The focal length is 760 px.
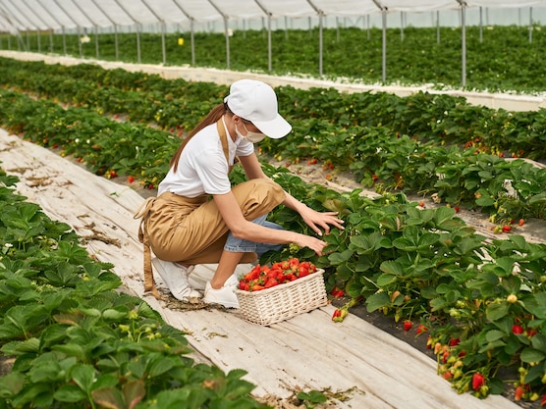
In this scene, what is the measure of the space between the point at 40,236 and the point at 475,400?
260 cm

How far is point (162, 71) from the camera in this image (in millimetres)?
15751

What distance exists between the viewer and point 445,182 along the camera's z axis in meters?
5.60

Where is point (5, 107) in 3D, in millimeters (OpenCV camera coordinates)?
(-4141, -1505, 11825)

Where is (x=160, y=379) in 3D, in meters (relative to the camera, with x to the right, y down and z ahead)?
(-0.36, 0.56, 2.44)

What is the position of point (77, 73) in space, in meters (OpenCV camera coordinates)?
(-4.73, -3.18, 18.44)

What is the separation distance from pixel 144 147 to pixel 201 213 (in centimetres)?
330

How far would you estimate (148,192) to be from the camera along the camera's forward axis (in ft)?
22.2

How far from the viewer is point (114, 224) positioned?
232 inches

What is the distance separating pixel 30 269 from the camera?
3.53 metres

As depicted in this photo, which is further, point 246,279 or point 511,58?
point 511,58

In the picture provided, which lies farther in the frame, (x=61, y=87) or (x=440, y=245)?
(x=61, y=87)

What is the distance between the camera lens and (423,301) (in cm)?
360

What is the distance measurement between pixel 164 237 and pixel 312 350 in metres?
1.04

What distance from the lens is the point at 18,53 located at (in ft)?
91.3

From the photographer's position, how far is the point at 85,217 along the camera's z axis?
6.11 metres

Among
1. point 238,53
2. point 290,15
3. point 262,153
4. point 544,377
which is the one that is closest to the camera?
point 544,377

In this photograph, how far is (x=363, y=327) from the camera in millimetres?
3640

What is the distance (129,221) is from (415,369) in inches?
130

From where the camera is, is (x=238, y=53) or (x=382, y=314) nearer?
(x=382, y=314)

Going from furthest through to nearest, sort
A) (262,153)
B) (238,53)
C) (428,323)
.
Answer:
(238,53) → (262,153) → (428,323)

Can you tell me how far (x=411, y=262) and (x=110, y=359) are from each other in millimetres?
1527

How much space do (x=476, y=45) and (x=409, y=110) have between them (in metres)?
9.05
